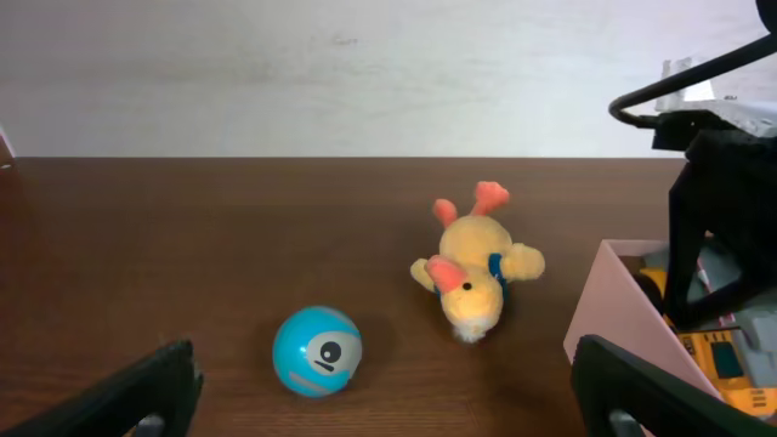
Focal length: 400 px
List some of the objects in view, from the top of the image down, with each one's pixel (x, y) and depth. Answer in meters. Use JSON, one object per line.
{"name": "yellow plush duck", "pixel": [472, 268], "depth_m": 0.320}
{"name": "pink box", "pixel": [611, 306], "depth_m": 0.240}
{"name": "blue ball", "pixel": [317, 351], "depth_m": 0.239}
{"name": "yellow multimeter", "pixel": [714, 352], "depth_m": 0.213}

